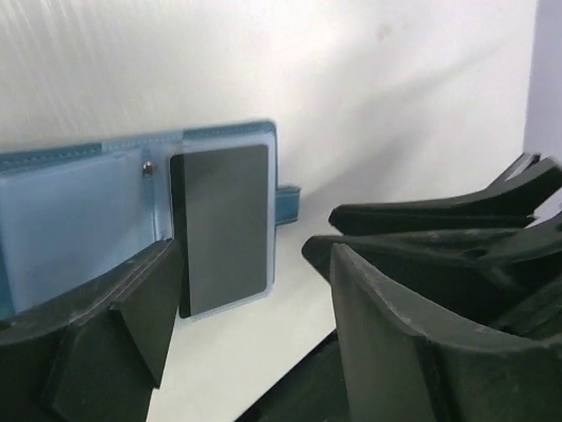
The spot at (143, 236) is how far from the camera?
Roughly 185 millimeters
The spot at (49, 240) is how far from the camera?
Roughly 158 millimeters
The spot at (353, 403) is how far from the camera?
Roughly 108 millimeters
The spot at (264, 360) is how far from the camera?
Roughly 284 millimeters
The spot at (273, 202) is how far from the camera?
Roughly 232 millimeters
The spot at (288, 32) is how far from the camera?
Roughly 226 millimeters
